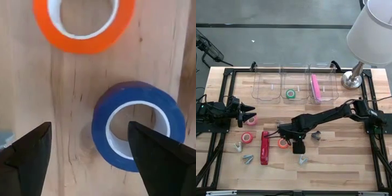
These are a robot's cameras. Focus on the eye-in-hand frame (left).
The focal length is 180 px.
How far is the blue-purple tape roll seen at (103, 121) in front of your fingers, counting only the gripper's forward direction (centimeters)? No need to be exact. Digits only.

1

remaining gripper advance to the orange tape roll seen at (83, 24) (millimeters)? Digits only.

47

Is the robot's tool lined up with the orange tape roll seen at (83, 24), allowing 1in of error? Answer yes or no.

no

